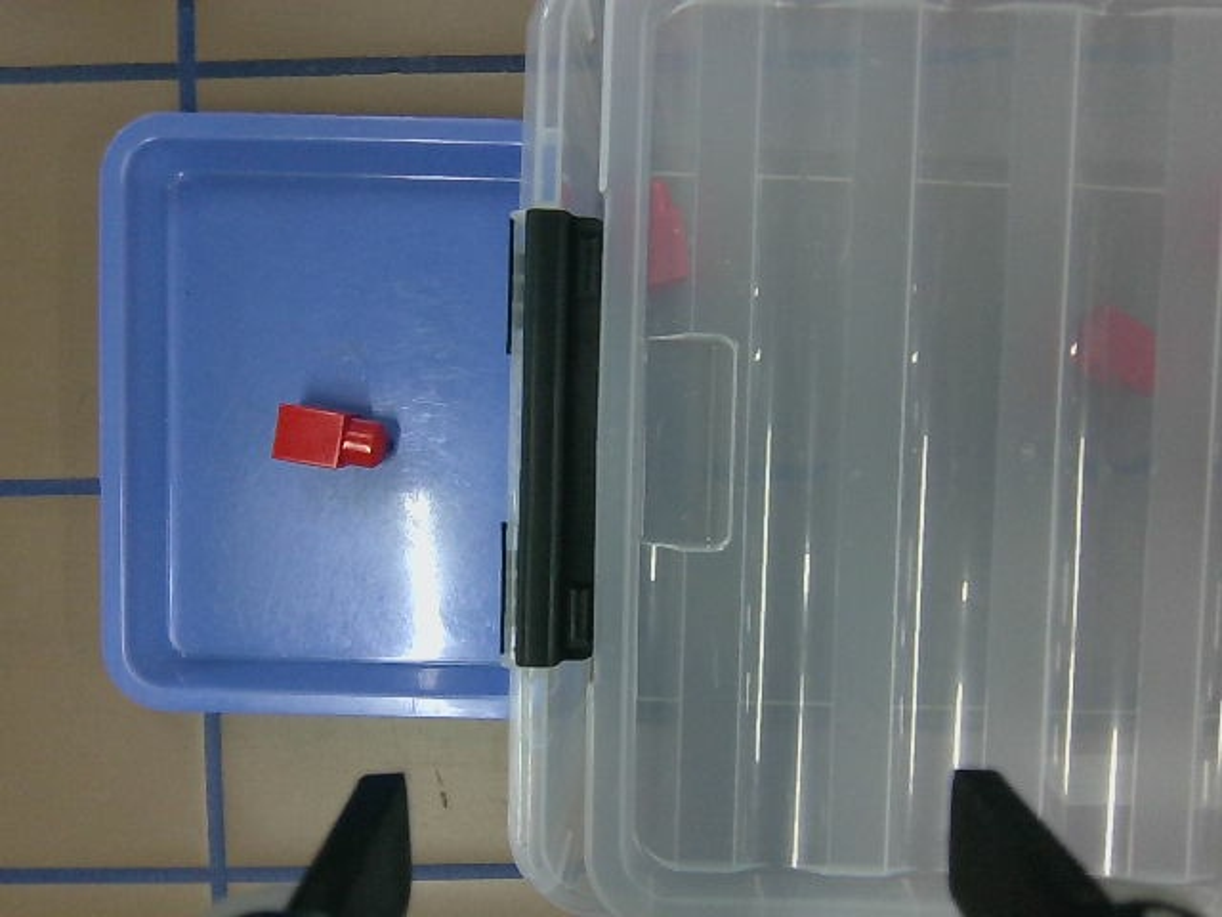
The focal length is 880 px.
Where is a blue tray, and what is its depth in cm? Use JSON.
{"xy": [294, 258], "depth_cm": 51.2}
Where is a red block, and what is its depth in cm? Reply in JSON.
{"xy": [316, 438], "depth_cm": 48.6}
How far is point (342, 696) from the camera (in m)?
0.501
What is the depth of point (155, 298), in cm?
50.6
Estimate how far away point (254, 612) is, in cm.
52.0
